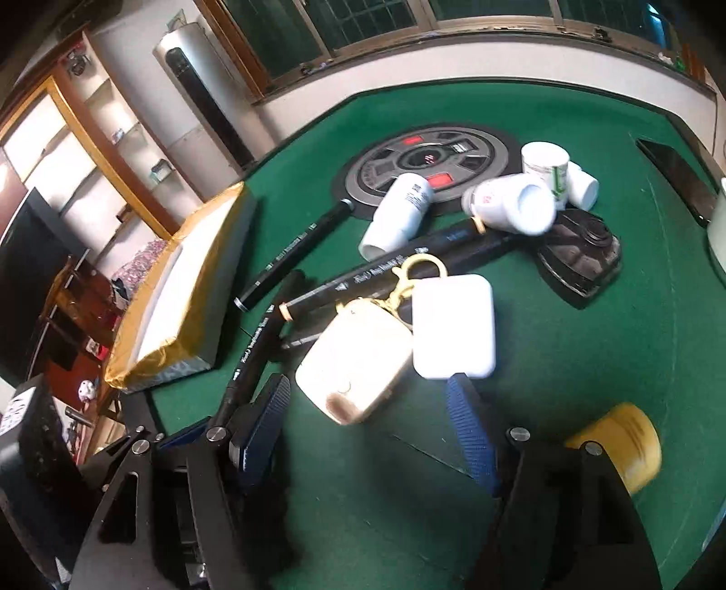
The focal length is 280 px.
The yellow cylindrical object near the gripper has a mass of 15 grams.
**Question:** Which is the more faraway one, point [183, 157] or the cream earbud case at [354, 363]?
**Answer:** My answer is point [183, 157].

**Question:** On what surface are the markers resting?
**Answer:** A green tabletop

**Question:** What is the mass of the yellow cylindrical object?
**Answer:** The yellow cylindrical object has a mass of 15 grams.

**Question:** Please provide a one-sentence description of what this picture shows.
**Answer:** A gripper is positioned over a table holding black markers, small white cases, white cylindrical containers and various other objects, with a room and windows visible in the background.

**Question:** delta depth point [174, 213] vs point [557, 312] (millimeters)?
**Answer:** Roughly 1462 mm farther from the camera.

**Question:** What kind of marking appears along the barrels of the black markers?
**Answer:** Small, light-coloured printed text

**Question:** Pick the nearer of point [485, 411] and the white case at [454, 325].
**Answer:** Point [485, 411] sits closer.

